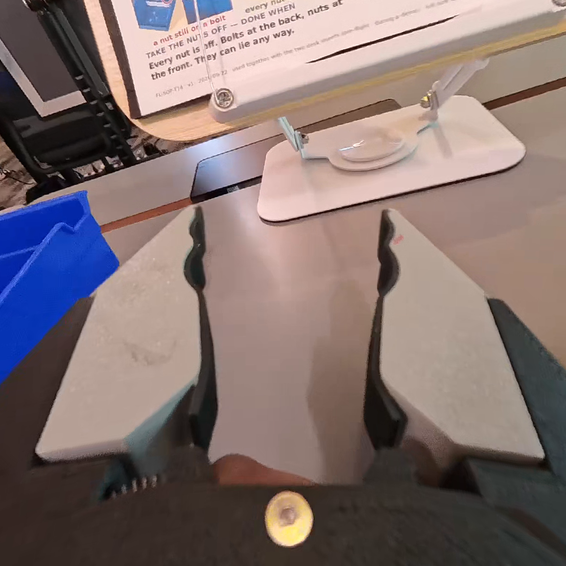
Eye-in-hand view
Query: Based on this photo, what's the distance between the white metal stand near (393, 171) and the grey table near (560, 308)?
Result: approx. 179 millimeters
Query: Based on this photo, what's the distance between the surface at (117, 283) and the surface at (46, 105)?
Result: approx. 744 millimeters
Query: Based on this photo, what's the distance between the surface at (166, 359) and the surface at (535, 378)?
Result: approx. 69 millimeters
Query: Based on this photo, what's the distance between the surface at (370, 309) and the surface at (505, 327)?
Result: approx. 154 millimeters
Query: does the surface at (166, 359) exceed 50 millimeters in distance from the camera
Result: yes
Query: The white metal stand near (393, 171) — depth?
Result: approx. 331 millimeters
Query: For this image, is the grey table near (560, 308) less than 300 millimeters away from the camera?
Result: yes
